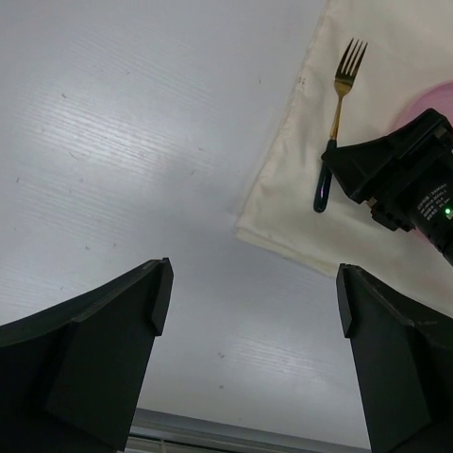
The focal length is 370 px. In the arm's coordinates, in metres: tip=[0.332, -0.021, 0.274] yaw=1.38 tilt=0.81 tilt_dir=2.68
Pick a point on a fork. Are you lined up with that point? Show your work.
Fork: pixel (340, 99)
Where the gripper would land if lowered vertically: (198, 219)
Offset right in the image: about 0.158 m
Offset up in the image: about 0.132 m
Image right, in the arm's axes = (cos(yaw), sin(yaw)) = (cos(1.38), sin(1.38)) = (0.190, 0.982)
Image up, in the arm's axes = (-sin(yaw), cos(yaw)) = (-0.982, 0.190)
Move = offset right * image right + offset up * image up = 0.158 * (0.190, 0.982) + 0.132 * (-0.982, 0.190) = (-0.100, 0.180) m
New position = tip + move = (0.332, -0.021) + (-0.100, 0.180) = (0.232, 0.159) m
Length of the move = sqrt((-0.100)^2 + 0.180^2) = 0.206 m
Lined up (within 0.02 m)? 0.206 >= 0.02, so no
